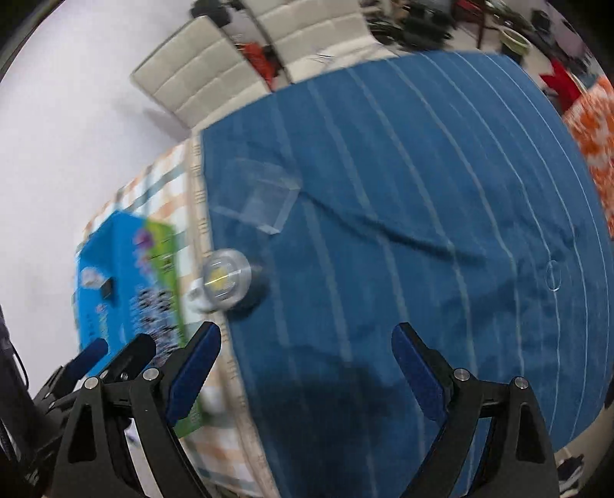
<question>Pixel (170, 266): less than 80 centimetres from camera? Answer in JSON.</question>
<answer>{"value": true}</answer>
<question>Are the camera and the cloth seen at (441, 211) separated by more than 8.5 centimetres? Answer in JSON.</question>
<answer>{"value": true}</answer>
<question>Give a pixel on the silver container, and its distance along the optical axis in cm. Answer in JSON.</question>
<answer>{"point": [226, 284], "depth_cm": 22}</answer>
